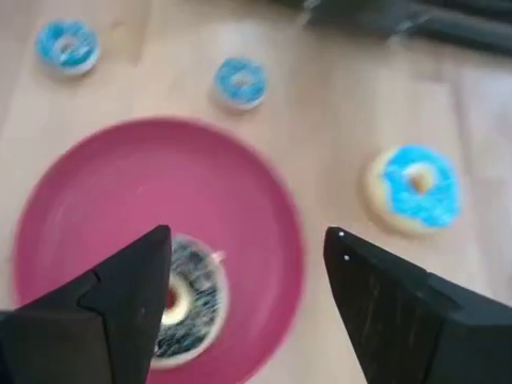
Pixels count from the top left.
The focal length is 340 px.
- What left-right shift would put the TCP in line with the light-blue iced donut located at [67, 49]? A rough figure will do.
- 14 cm to the left
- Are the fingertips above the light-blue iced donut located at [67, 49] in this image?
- no
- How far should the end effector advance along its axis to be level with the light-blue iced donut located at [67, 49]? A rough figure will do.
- 21 cm
